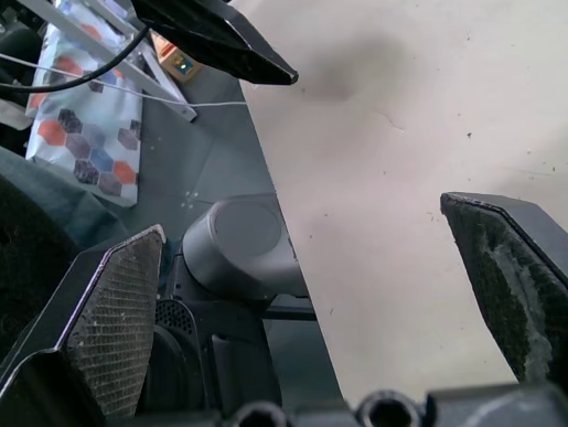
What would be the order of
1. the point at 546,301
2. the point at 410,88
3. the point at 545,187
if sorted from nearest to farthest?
1. the point at 546,301
2. the point at 545,187
3. the point at 410,88

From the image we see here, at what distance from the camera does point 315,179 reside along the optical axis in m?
0.180

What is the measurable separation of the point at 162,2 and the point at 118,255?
0.118 metres

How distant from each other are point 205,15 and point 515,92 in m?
0.112

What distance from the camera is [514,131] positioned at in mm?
144

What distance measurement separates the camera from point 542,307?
0.067m

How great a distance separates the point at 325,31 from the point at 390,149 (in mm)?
84

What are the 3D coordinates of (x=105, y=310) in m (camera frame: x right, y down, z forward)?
(-0.030, 0.016, 0.072)

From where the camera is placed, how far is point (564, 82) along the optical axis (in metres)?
0.143

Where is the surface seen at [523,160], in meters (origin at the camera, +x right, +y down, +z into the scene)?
(0.076, -0.017, 0.139)

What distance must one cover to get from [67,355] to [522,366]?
2.86 inches

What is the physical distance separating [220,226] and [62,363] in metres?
0.301

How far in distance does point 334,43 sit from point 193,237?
210 mm

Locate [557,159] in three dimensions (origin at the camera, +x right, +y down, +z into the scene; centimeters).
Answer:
(8.4, -1.7, 13.4)

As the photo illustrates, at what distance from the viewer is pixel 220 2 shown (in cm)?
15.1

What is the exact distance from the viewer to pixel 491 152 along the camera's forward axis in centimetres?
14.6

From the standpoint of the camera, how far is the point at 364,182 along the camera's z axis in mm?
166

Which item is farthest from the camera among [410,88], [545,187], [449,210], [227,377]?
[227,377]

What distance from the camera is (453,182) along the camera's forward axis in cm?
14.7

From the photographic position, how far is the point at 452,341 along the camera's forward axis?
12.7 cm

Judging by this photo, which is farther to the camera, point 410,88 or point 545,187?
point 410,88

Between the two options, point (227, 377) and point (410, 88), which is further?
point (227, 377)

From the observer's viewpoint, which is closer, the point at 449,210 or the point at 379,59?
the point at 449,210
